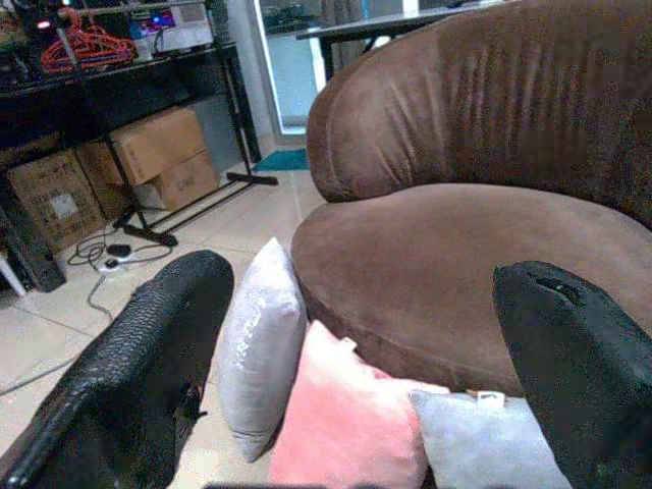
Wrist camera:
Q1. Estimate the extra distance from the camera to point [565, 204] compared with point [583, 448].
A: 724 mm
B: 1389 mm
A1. A

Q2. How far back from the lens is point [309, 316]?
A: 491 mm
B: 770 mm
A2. B

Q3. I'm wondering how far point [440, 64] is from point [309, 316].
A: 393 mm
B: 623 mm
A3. B

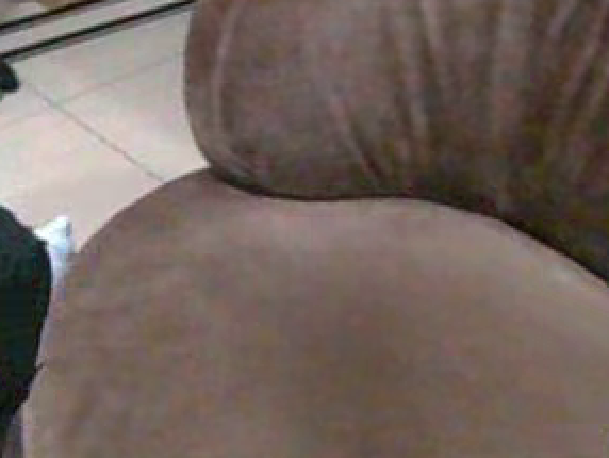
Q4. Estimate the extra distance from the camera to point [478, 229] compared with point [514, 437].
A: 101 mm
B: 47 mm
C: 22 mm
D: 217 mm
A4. D

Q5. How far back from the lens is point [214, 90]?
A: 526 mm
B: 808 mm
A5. B

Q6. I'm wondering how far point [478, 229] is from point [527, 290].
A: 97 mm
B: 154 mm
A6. A

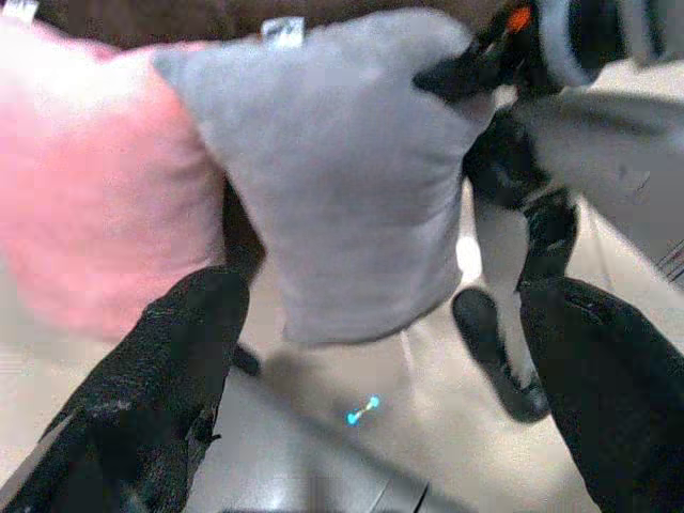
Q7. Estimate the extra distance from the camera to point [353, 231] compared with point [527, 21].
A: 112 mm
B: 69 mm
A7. A

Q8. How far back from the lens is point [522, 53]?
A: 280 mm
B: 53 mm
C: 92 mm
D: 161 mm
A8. A

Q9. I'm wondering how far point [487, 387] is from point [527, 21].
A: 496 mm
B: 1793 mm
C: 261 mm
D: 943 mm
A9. A

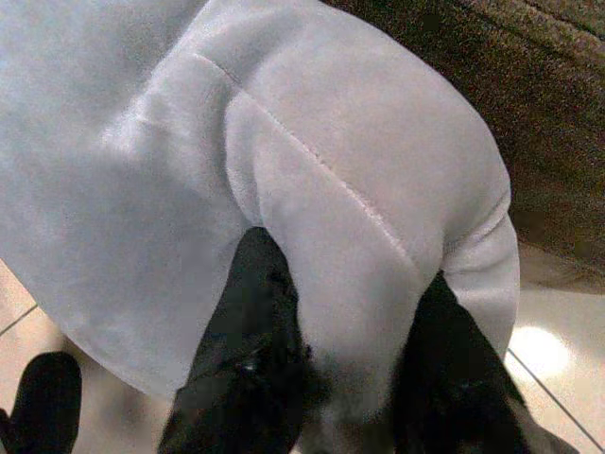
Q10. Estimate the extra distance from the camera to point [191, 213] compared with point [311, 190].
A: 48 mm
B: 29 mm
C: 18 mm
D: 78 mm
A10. B

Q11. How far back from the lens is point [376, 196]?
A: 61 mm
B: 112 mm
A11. A

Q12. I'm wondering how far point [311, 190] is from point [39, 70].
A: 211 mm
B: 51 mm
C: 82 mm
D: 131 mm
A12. C

